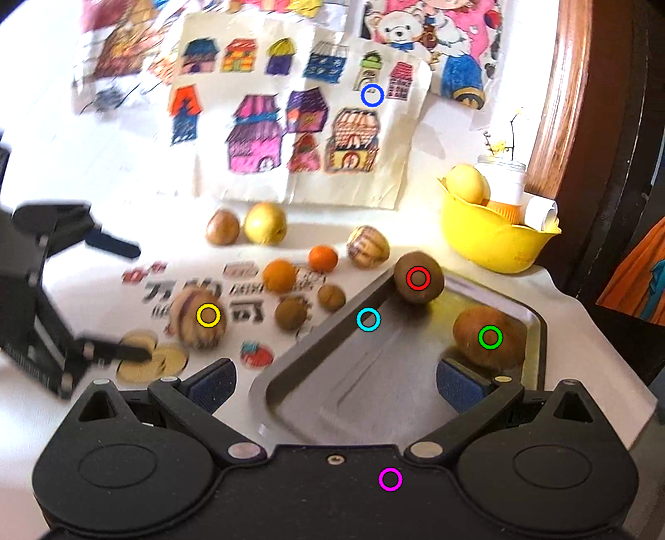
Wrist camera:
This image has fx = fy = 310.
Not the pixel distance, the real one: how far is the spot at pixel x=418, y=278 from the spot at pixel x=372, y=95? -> 27.3cm
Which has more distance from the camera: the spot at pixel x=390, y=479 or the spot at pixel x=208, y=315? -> The spot at pixel x=208, y=315 is further.
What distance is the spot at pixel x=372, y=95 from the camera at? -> It's about 38.0cm away.
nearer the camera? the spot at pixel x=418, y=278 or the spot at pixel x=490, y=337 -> Should be the spot at pixel x=490, y=337.
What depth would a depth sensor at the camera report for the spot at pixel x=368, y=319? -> Its depth is about 30.0cm.
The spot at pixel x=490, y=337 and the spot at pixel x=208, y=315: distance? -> Just about 22.9cm.
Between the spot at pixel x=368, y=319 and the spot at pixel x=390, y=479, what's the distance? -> Looks like 25.3cm.
